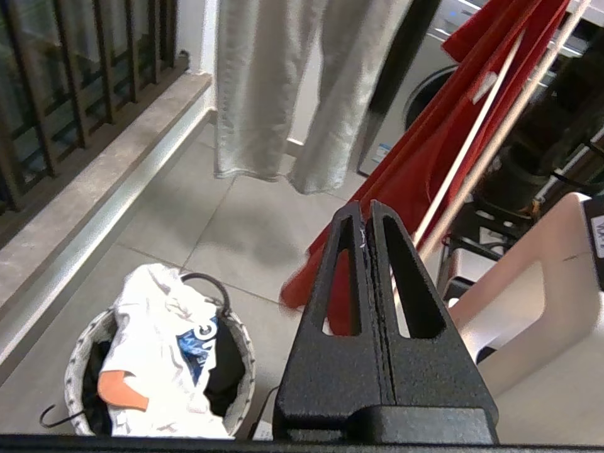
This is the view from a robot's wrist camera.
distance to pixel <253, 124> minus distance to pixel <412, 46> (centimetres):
-37
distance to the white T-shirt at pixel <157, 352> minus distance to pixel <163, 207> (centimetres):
-63
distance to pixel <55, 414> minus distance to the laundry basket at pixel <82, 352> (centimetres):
19
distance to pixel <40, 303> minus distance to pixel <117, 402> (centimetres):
30
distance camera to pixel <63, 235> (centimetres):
105
